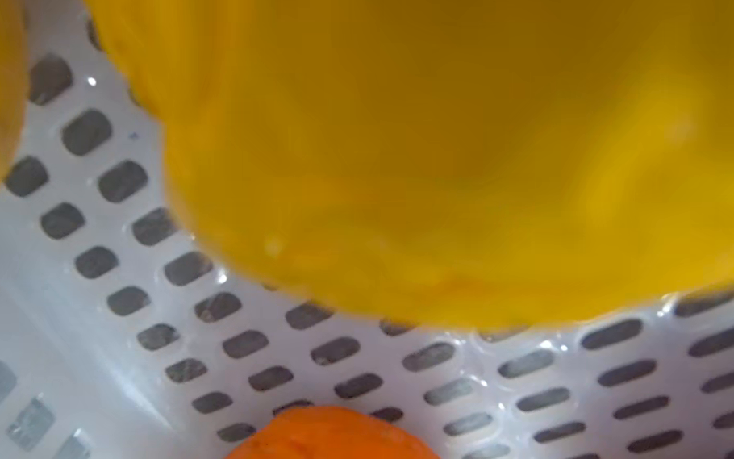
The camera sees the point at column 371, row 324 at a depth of 4.1 inches.
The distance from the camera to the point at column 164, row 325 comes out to 4.1 inches.
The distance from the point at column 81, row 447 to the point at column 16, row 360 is 0.8 inches.
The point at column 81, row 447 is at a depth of 4.0 inches.
